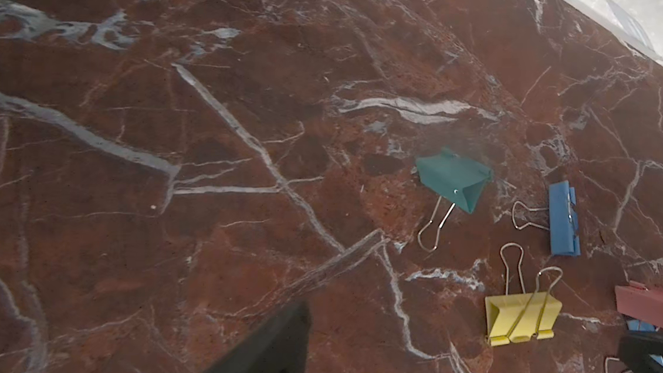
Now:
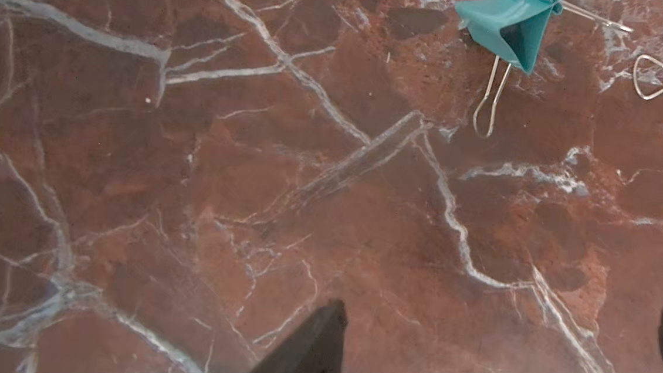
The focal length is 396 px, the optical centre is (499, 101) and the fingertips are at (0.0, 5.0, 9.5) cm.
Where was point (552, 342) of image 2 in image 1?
out of view
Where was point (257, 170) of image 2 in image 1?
[250, 271]
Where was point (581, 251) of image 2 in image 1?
[479, 330]
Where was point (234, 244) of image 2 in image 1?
[223, 335]
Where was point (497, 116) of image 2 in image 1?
[439, 238]
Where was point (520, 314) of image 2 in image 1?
out of view
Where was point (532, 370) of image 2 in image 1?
out of view
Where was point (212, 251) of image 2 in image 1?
[202, 342]
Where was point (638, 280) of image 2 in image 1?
[511, 348]
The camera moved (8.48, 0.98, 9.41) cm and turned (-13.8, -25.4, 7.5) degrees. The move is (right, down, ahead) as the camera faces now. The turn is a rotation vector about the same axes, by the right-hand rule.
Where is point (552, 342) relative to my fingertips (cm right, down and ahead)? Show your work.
Match in image 1: out of view, so can't triangulate
Estimated depth ≈ 16.1 cm
Right of the camera ≈ 2.2 cm
Down from the camera ≈ 9.2 cm
From the fingertips = (right, down, depth) - fingertips = (2.2, 9.2, 16.1) - (0.0, 5.0, 9.5) = (2.2, 4.2, 6.6) cm
Would closing now pinch that exact spot? no
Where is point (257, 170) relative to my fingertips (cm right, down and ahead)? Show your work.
Match in image 1: (250, 271)
Lens distortion: small
Corrected for the turn = (250, 271) rotated by (13.8, 25.4, -7.5) degrees = (474, 165)
Parallax in x = 474 - 257 = 217 px
Pixels from centre = 474 - 499 = -25 px
Depth = (focal length * move right - pixels from centre * move ahead) / parallax = (396 * 8.48 - (-25) * 9.41) / 217 = (3358.08 - (-235.25)) / 217 = 3593.33 / 217 = 16.6 cm
Right of the camera ≈ -10.1 cm
Down from the camera ≈ 2.7 cm
From the fingertips = (right, down, depth) - fingertips = (-10.1, 2.7, 16.6) - (0.0, 5.0, 9.5) = (-10.1, -2.3, 7.1) cm
Would closing now pinch that exact spot? no
